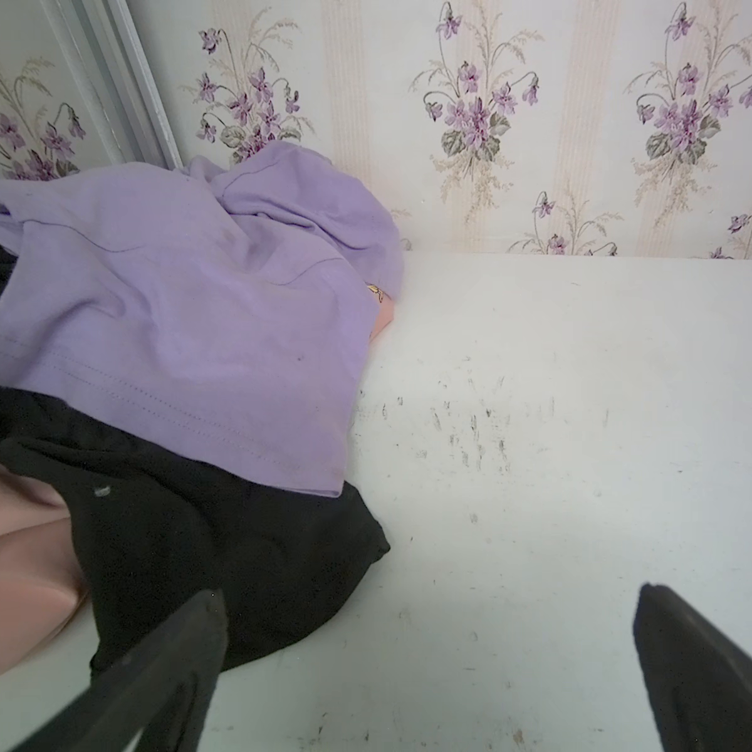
The lilac cloth at pixel column 185, row 311 left of the jaws? (Y/N)
Y
Moving right, would the black cloth at pixel column 180, row 528 be retreating from the gripper? (Y/N)
N
Judging by the image, which way, down or up, should the lilac cloth at pixel column 185, row 311 go to reach the black cloth at pixel column 180, row 528?
down
